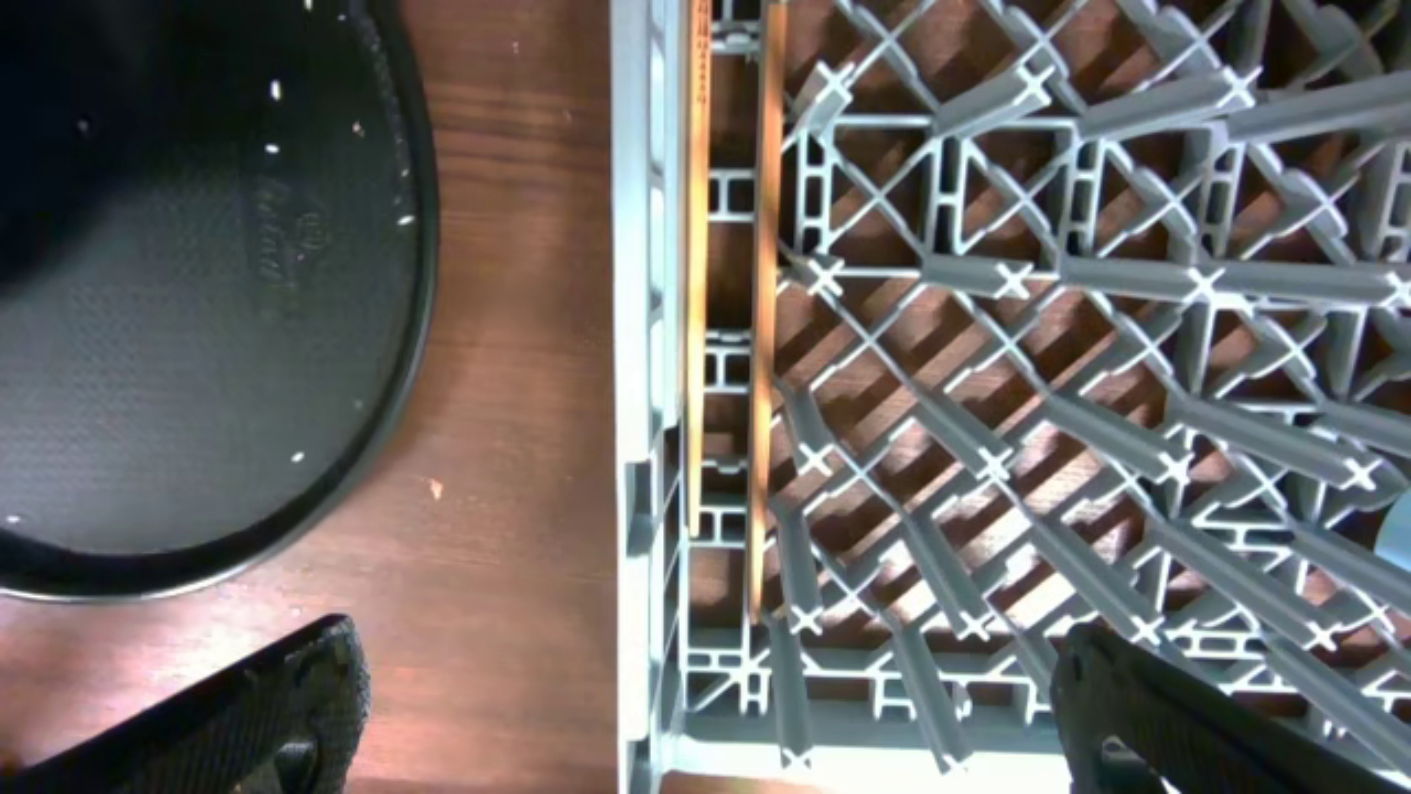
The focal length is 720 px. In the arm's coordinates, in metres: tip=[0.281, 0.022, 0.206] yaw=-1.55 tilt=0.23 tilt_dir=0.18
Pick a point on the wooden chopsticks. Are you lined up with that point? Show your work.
Wooden chopsticks: pixel (766, 398)
Going straight down, the gripper lands at: (720, 384)
Gap right in the image: about 0.019 m
Gap up in the image: about -0.005 m
Image right, in the arm's axes = (cos(yaw), sin(yaw)) = (cos(-1.55), sin(-1.55)) = (0.021, -1.000)
Image up, in the arm's axes = (-sin(yaw), cos(yaw)) = (1.000, 0.021)
Move = gap right * image right + gap up * image up = 0.019 * (0.021, -1.000) + (-0.005) * (1.000, 0.021) = (-0.005, -0.019) m
Target = tip + move = (0.281, 0.022) + (-0.005, -0.019) = (0.276, 0.003) m
Length of the move = sqrt((-0.005)^2 + (-0.019)^2) = 0.01965 m
Lined up (within 0.02 m)? 0.01965 < 0.02, so yes
